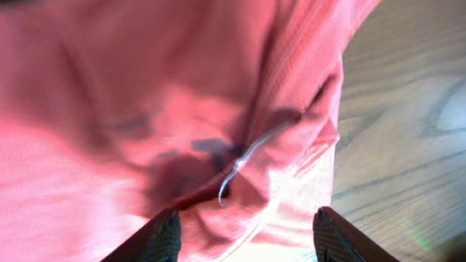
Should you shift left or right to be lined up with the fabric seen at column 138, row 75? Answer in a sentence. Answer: To bring the tool in line with the fabric seen at column 138, row 75, nudge it left.
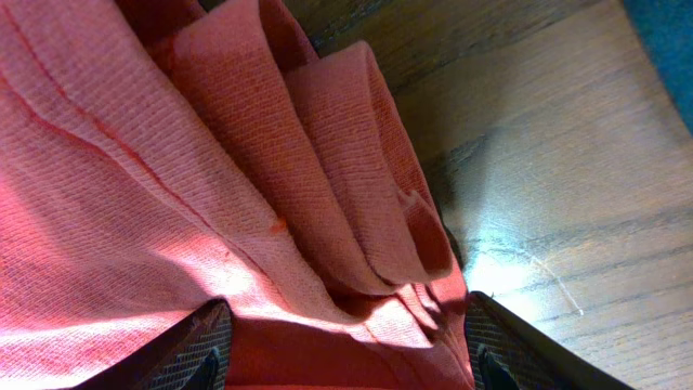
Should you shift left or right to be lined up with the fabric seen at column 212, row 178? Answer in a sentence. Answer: To bring the tool in line with the fabric seen at column 212, row 178, nudge it left.
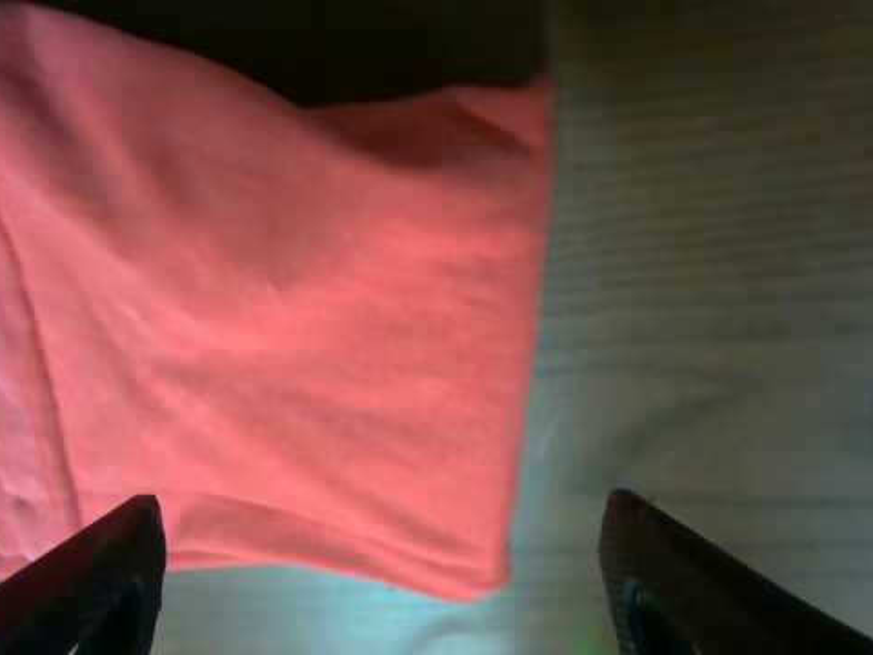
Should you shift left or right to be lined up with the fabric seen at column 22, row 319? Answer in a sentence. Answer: To bring the tool in line with the fabric seen at column 22, row 319, nudge it left.
